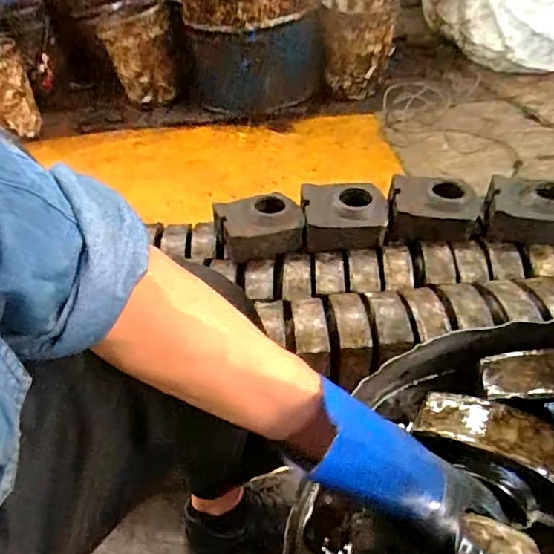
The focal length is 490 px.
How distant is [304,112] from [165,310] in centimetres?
213.7

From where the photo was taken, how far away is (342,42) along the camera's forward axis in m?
2.374

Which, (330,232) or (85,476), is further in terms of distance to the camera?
(330,232)

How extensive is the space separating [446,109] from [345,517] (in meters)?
2.163

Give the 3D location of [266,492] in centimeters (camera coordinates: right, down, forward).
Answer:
(-1.7, 35.4, 75.1)

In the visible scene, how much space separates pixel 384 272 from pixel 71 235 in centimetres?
86.0

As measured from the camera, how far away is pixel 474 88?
8.147 feet

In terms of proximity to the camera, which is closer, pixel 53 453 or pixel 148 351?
pixel 148 351

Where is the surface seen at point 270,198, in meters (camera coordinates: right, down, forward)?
(-0.018, -0.169, 1.204)

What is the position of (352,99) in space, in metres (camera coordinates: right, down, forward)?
(0.345, -0.796, 2.515)

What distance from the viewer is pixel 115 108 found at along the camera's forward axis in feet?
8.899

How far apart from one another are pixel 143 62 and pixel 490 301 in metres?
2.046

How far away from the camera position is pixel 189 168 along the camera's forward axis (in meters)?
2.070

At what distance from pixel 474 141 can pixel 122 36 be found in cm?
158.5

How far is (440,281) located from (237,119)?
1615 mm

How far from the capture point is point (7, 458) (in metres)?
0.272

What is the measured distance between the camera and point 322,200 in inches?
46.52

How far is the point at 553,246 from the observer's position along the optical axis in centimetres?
111.7

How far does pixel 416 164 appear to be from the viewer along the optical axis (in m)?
2.038

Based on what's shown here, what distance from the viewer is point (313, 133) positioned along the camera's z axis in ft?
7.075

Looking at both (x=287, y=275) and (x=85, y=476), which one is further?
(x=287, y=275)

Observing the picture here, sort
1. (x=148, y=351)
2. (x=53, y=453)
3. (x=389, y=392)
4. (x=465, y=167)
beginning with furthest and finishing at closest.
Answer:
(x=465, y=167), (x=389, y=392), (x=53, y=453), (x=148, y=351)

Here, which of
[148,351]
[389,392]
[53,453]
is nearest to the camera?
[148,351]
